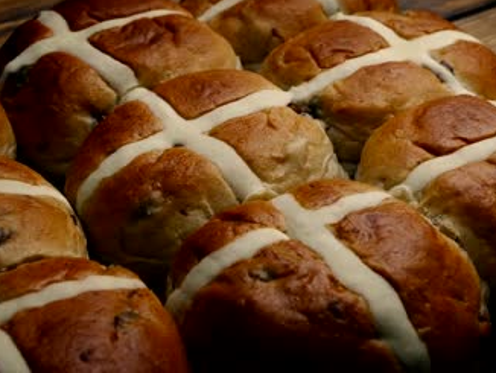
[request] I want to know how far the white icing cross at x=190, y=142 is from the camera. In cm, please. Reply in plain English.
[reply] 36.1 centimetres.
